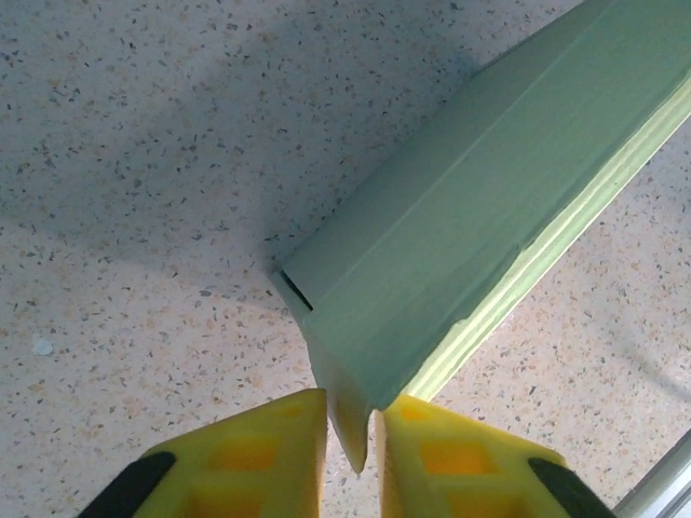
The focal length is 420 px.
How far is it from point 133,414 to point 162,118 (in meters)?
0.137

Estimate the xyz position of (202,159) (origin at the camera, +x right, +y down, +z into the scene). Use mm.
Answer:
(-66, -46, 193)

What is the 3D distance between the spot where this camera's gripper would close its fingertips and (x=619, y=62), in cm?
10.7

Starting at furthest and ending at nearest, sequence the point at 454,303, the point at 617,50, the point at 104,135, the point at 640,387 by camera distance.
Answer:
the point at 640,387
the point at 104,135
the point at 617,50
the point at 454,303

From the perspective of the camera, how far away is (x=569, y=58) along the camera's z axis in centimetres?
11.6

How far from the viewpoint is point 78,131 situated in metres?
0.182

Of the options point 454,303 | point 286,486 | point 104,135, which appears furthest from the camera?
point 104,135

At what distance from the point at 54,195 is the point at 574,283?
0.876 feet

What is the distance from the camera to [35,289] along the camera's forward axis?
0.597ft

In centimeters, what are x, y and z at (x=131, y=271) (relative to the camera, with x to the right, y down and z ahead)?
(-9.7, 0.6, 18.9)

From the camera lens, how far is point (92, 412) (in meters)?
0.190

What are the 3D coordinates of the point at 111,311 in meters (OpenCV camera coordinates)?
(-0.106, 0.024, 0.189)

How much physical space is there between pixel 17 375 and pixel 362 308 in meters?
0.177

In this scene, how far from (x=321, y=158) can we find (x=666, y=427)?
0.267 m

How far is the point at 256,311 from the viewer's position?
0.663ft

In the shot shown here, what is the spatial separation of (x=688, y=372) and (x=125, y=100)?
349mm

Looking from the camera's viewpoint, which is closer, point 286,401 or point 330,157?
point 286,401

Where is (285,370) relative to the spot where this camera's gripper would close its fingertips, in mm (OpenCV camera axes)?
(-31, 21, 114)

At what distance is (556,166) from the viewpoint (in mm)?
87

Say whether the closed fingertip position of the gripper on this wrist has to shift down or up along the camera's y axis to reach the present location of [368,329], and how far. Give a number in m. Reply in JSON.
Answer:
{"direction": "up", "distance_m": 0.020}

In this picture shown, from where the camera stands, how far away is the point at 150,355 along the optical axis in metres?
0.193

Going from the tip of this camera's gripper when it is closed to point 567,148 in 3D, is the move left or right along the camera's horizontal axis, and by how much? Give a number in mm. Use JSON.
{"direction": "right", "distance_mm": 46}

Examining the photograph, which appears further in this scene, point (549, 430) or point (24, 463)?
point (549, 430)

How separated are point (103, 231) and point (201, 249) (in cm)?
4.3

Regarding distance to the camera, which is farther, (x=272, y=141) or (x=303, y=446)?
(x=272, y=141)

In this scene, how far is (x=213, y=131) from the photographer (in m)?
0.193

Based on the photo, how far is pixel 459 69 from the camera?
0.216m
